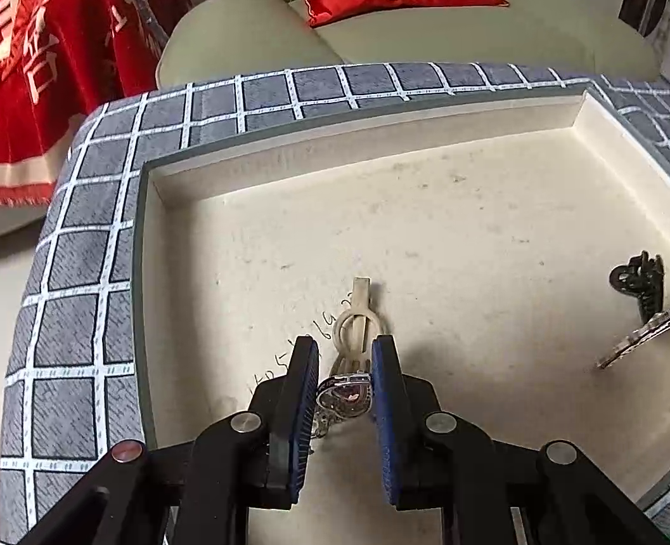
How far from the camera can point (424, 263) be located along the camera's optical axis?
0.172 m

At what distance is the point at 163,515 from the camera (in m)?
0.068

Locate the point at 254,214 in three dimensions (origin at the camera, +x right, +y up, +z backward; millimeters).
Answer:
(-40, 29, -190)

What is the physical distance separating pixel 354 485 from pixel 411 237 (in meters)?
0.111

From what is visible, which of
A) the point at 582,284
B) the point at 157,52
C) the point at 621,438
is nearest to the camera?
the point at 621,438

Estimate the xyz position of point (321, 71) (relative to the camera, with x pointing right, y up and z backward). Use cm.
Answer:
(-1.1, 15.3, -27.2)

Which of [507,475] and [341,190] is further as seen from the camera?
[341,190]

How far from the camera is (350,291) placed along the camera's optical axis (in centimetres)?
16.5

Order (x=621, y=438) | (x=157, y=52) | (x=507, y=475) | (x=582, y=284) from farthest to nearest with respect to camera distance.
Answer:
1. (x=157, y=52)
2. (x=582, y=284)
3. (x=621, y=438)
4. (x=507, y=475)

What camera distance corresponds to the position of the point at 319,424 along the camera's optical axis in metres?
0.132

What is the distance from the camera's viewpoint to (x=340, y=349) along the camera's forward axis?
0.145m

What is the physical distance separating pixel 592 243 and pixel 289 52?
434 mm

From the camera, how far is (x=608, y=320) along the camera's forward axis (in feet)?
0.495

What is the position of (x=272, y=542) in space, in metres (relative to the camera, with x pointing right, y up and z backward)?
(-0.022, -0.094, -0.111)

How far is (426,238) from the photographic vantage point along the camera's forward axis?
7.06 inches

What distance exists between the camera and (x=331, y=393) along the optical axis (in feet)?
0.415

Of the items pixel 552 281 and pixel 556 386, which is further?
pixel 552 281

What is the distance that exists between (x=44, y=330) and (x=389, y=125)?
207mm

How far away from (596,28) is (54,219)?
3.040 feet

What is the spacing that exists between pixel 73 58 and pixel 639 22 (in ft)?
5.909

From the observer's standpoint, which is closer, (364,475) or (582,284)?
(364,475)

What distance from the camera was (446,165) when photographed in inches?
8.20

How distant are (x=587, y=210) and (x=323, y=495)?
20.0cm
